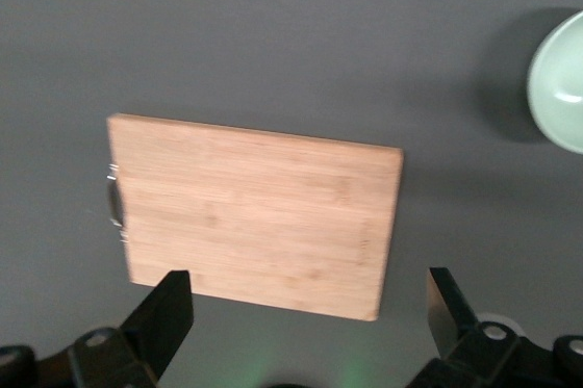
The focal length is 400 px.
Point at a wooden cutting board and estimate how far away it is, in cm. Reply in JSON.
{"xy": [276, 218], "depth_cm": 47.5}
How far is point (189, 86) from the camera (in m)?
0.44
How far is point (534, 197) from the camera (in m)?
0.44
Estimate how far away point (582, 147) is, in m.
0.36
